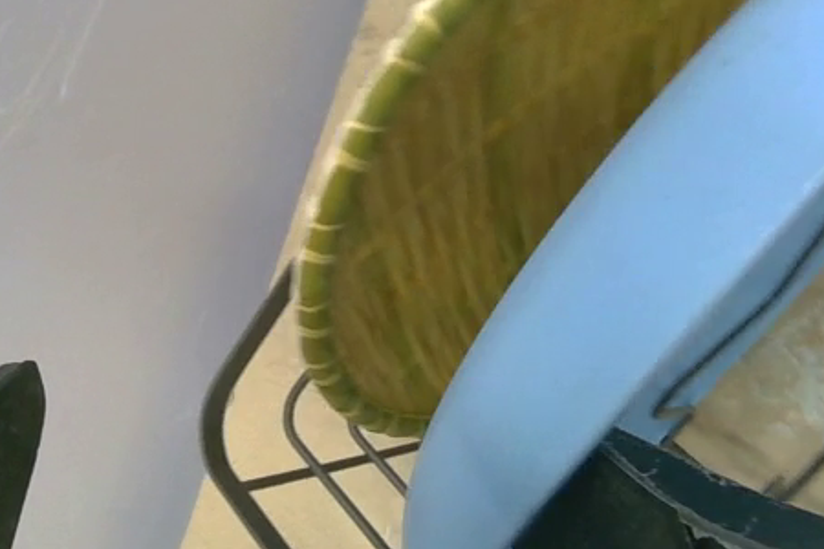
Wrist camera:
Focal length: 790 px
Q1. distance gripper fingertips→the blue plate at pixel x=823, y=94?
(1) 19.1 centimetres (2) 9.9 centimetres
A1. 2

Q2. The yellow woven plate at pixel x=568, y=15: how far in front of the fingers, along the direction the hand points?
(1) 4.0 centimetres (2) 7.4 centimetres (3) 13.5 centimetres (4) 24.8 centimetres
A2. 2

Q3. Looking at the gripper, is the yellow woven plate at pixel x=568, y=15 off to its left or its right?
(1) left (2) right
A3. 2

